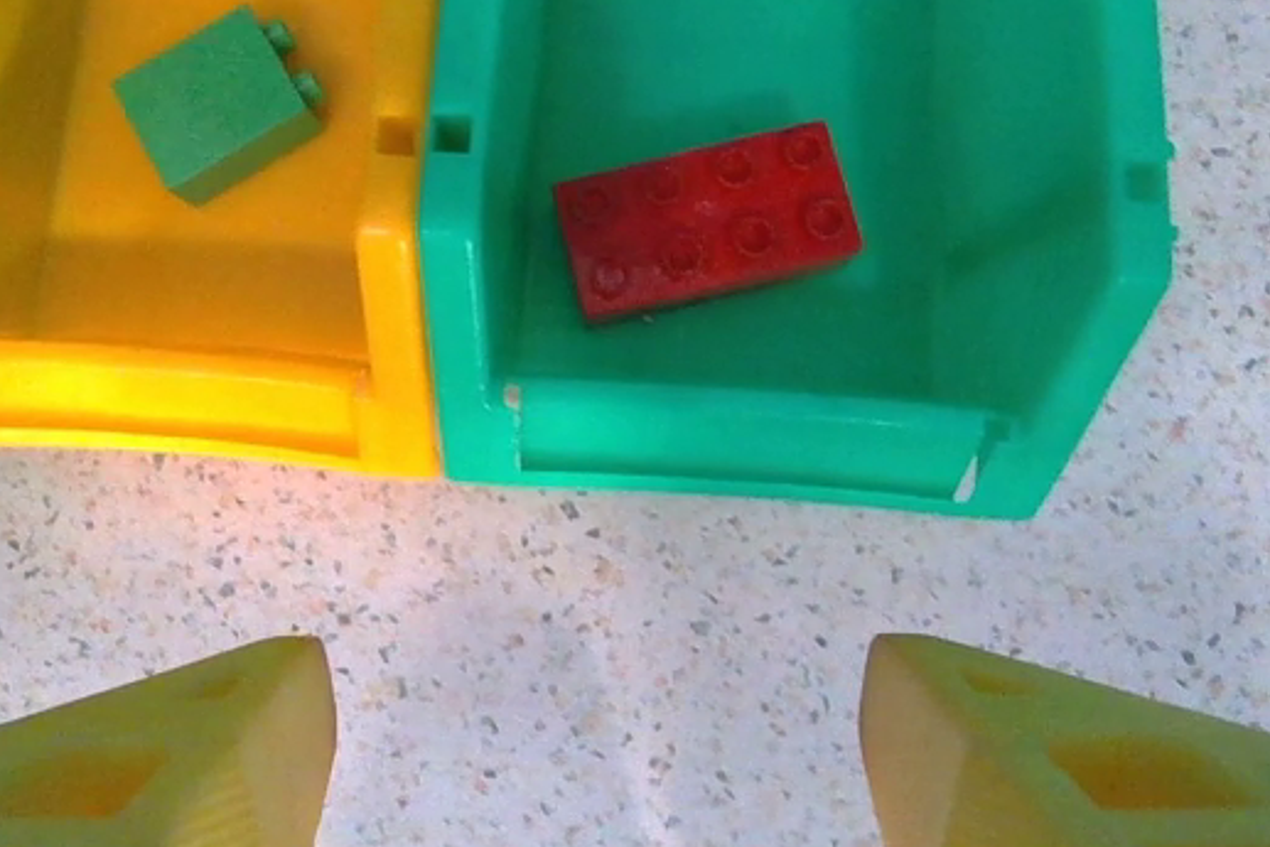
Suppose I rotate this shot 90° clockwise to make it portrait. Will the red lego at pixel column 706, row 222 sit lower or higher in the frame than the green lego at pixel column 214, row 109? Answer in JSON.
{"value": "lower"}

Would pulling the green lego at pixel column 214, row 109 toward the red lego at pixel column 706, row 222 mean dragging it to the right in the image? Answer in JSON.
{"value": "yes"}

